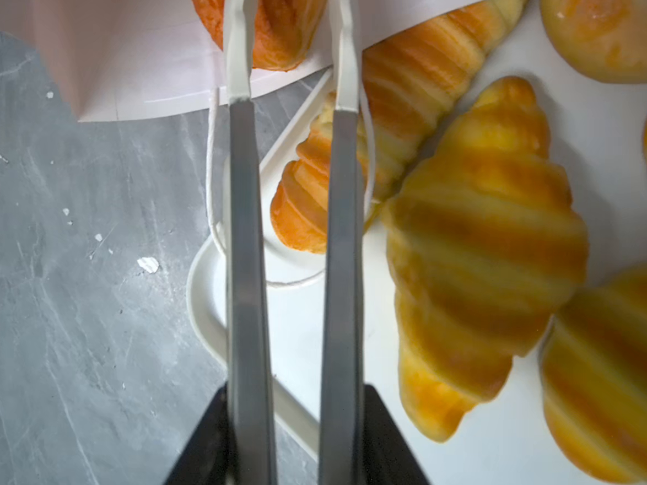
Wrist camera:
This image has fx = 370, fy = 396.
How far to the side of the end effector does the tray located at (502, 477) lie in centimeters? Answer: 10.1 cm right
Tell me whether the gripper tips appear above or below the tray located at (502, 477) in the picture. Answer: above
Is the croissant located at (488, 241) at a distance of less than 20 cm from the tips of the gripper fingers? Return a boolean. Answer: true
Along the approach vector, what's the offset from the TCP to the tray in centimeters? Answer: 3.8 cm
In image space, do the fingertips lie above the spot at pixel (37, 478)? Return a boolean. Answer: true
